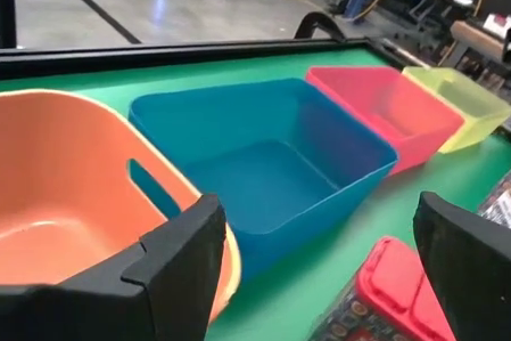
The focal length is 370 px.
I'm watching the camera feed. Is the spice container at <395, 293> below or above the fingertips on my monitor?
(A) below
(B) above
(A)
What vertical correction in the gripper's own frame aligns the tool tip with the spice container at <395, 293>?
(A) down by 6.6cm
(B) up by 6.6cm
(A)
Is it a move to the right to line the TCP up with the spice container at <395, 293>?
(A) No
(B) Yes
(B)
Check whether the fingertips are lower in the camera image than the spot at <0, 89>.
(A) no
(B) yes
(B)
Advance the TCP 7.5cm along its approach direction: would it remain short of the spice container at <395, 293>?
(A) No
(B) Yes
(A)
